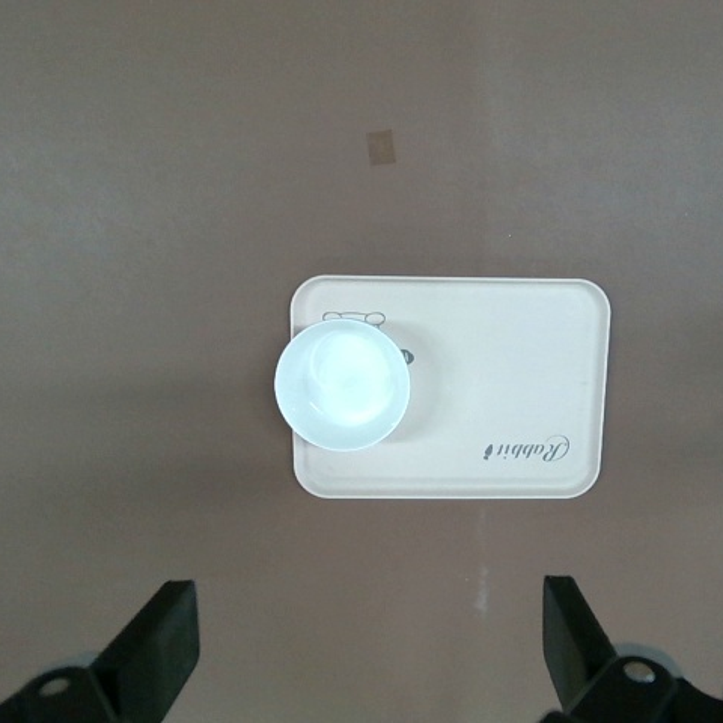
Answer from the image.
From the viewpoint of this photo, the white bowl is 55.3 cm away.
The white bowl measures 11.9 cm across.
